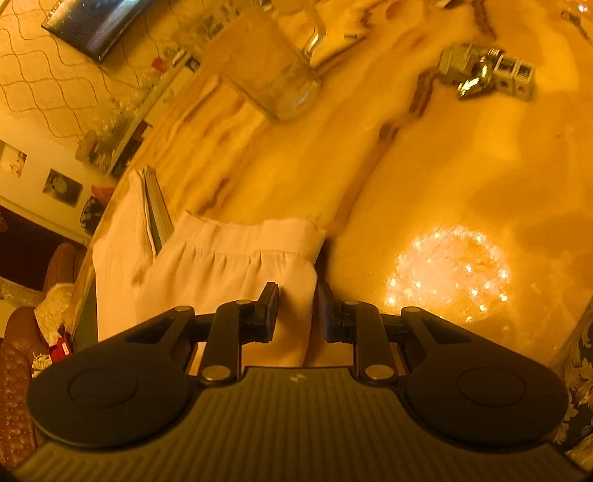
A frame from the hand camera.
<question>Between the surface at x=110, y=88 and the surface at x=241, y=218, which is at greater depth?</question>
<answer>The surface at x=110, y=88 is farther.</answer>
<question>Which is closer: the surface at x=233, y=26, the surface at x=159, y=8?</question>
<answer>I'd say the surface at x=233, y=26.</answer>
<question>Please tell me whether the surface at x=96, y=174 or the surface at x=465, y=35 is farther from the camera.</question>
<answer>The surface at x=96, y=174, I'd say.</answer>
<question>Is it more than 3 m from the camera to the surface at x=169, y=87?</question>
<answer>no</answer>
